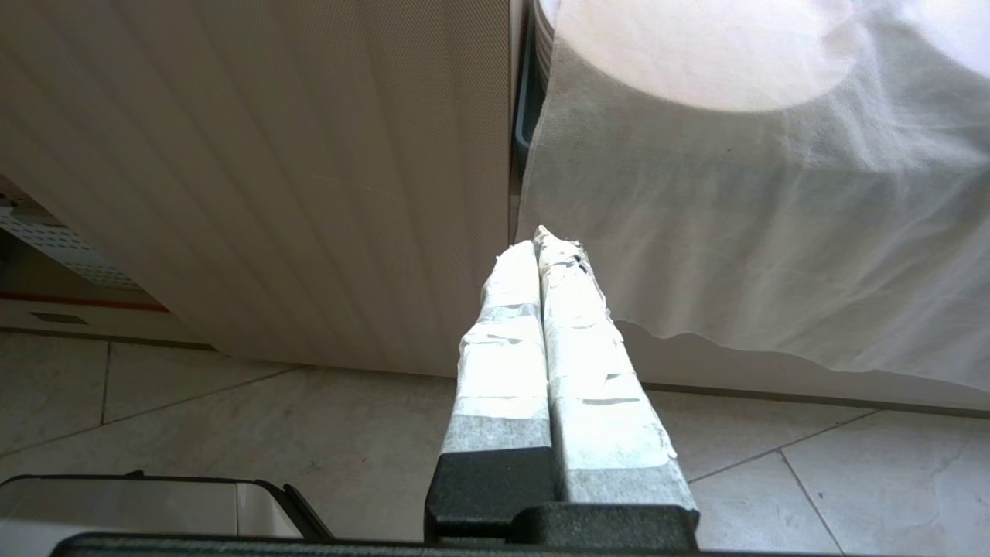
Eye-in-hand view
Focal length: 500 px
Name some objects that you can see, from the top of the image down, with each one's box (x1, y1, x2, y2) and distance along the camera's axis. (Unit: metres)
white cloth: [517, 0, 990, 391]; 0.324 m
dark blue tray: [514, 14, 545, 182]; 0.350 m
white perforated basket: [0, 176, 142, 290]; 0.620 m

